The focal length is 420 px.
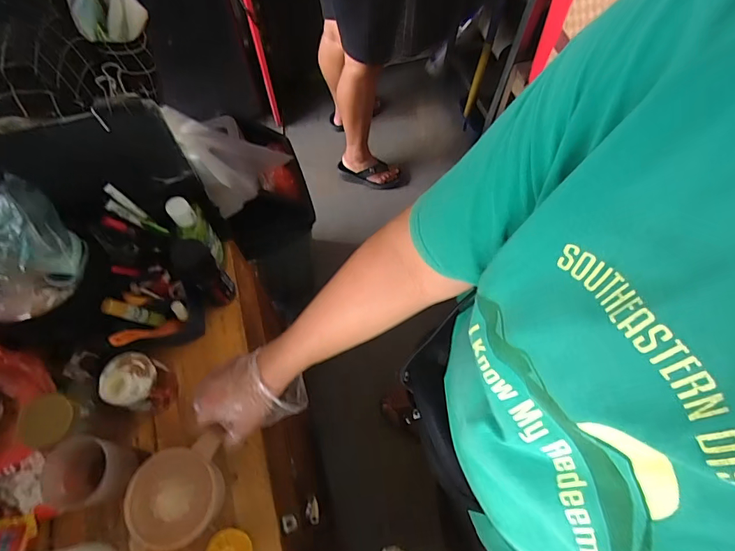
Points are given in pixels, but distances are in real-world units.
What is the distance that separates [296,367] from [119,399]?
252 mm

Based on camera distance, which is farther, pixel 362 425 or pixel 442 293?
pixel 362 425

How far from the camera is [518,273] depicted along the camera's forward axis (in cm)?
28.4

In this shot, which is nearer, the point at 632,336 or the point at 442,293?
the point at 632,336

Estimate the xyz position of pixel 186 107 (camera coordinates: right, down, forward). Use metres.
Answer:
(-0.891, -0.824, 2.064)

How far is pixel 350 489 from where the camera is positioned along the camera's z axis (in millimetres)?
1350

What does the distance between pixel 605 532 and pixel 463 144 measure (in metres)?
1.94

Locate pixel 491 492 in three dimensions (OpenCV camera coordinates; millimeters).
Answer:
(116, 202, 391)

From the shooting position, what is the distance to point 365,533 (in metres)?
1.30

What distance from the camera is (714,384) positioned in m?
0.19

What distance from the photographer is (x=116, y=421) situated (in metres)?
0.59

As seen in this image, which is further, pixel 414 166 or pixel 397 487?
pixel 414 166

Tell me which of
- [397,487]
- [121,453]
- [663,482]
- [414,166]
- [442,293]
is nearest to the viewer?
[663,482]

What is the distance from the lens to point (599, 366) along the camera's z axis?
23.2 cm

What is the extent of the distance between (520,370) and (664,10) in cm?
21.4

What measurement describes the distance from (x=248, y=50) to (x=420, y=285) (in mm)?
2346

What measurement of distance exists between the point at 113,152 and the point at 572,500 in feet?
2.00

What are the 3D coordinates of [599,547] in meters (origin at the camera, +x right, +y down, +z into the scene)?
(0.145, 0.170, 0.262)

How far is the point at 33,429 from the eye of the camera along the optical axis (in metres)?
0.49

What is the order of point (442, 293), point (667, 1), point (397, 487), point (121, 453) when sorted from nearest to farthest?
point (667, 1)
point (442, 293)
point (121, 453)
point (397, 487)

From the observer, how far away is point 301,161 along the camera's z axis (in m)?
1.92

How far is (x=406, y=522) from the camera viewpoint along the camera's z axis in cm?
133.8

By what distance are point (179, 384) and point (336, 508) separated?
885mm
